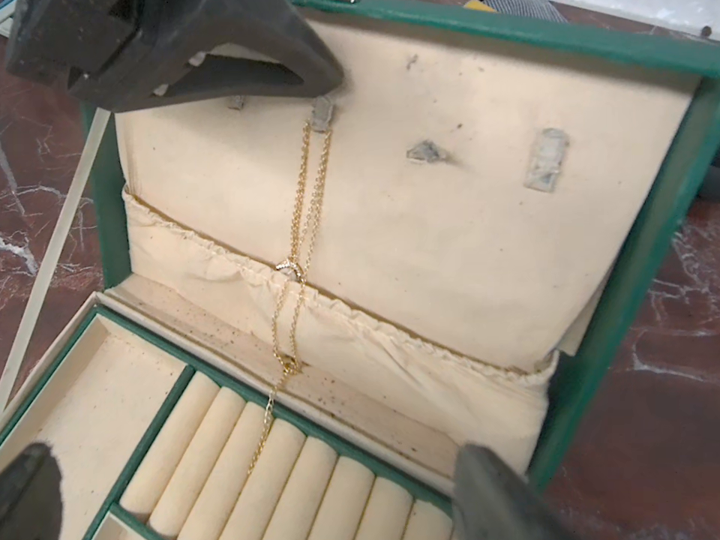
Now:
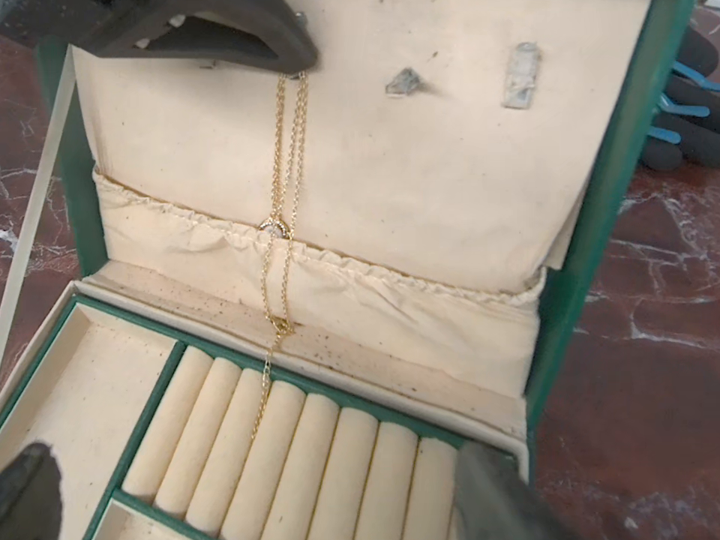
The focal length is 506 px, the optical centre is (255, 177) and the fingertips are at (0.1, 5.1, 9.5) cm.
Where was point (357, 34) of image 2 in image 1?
[382, 98]
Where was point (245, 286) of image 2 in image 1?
[257, 320]
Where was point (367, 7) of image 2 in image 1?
[394, 73]
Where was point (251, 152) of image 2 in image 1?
[273, 194]
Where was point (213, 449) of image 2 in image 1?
[210, 477]
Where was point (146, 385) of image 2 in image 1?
[154, 403]
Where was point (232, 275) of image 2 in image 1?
[245, 308]
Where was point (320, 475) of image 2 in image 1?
[311, 520]
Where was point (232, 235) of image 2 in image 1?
[247, 271]
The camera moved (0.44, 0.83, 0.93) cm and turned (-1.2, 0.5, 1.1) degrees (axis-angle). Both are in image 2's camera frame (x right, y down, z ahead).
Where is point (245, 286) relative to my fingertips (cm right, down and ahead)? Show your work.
Same point in image 1: (257, 320)
Lens distortion: small, but non-square pixels can throw off triangulation
Estimated depth ≈ 25.1 cm
Right of the camera ≈ -0.5 cm
Down from the camera ≈ 5.1 cm
Offset = (right, down, depth) - fingertips = (-0.5, 5.1, 25.1) - (0.1, 5.1, 9.5) = (-0.6, 0.0, 15.6) cm
Between the fingers? no
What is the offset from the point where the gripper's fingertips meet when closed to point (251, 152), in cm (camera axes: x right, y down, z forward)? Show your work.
Same point in image 1: (273, 194)
Lens distortion: small, but non-square pixels can throw off triangulation
Estimated depth ≈ 22.0 cm
Right of the camera = (x - centre x) · depth / focal length = (251 - 255) · 22.0 / 506 = -0.2 cm
Down from the camera = (y - centre y) · depth / focal length = (152 - 177) · 22.0 / 506 = -1.1 cm
Offset = (right, down, depth) - fingertips = (-0.2, -1.1, 22.0) - (0.1, 5.1, 9.5) = (-0.3, -6.2, 12.5) cm
Between the fingers? no
